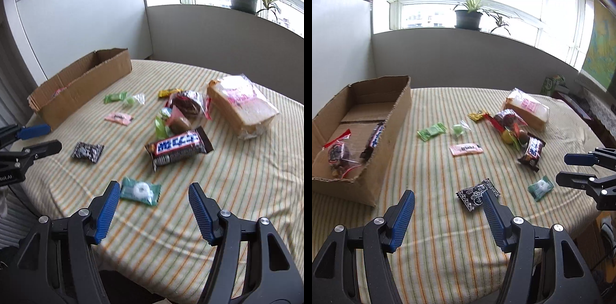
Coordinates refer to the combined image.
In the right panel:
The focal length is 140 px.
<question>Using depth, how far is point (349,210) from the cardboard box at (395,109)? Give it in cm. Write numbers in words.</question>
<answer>fifteen centimetres</answer>
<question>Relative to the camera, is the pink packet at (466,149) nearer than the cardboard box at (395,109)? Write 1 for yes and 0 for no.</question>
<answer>0</answer>
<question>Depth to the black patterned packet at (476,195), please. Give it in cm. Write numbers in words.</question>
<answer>sixteen centimetres</answer>
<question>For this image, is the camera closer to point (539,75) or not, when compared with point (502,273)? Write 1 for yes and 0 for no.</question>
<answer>0</answer>
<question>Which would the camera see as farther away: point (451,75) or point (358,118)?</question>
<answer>point (451,75)</answer>
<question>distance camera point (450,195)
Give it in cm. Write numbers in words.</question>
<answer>sixteen centimetres</answer>
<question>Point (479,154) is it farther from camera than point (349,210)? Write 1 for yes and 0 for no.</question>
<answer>1</answer>
